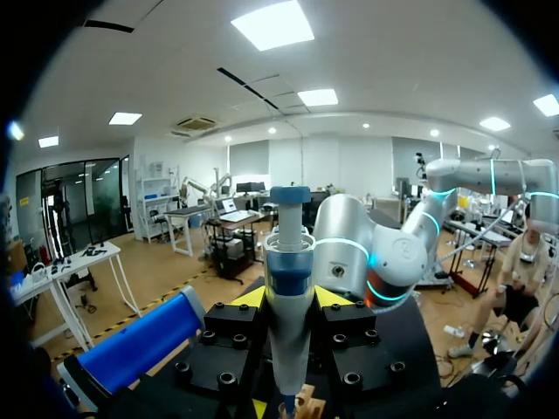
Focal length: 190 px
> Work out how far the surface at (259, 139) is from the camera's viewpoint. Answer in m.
Approximately 5.259 m.
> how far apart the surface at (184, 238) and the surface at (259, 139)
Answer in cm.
That's roughly 359.9 cm.
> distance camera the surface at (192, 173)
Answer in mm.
Maybe 4893 mm.
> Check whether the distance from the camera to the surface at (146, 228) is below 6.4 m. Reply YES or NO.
YES
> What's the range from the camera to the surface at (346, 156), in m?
Maybe 4.821 m.
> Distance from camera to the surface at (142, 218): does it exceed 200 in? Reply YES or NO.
NO
